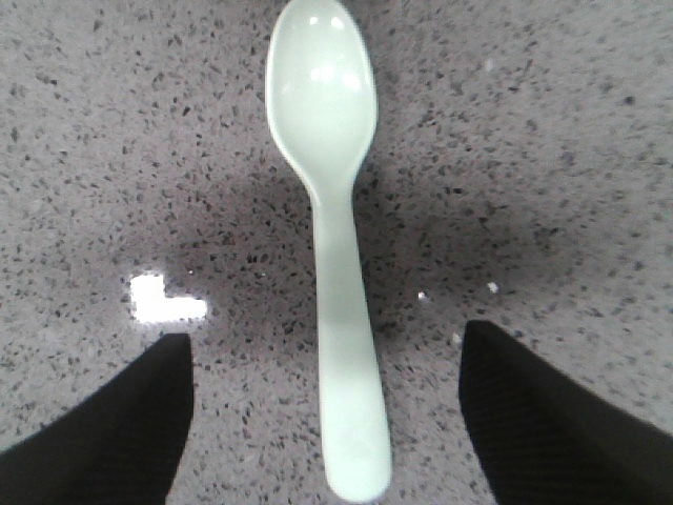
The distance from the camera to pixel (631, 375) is 174 mm.
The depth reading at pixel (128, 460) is 75 mm.
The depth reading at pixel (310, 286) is 167 mm.
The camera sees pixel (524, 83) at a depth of 163 mm.
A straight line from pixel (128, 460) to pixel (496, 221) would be 129 mm long.
